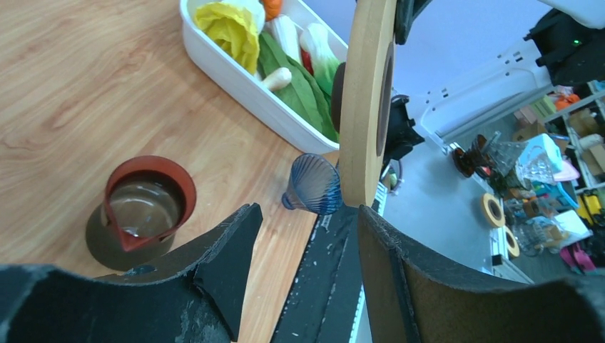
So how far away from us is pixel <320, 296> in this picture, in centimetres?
46.2 centimetres
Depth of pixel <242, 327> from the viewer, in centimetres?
38.4 centimetres
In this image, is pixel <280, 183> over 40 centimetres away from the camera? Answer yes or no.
yes
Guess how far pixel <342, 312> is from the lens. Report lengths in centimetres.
46.8 centimetres
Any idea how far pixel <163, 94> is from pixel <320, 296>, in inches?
14.9 inches
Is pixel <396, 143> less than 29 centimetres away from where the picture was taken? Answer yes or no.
no
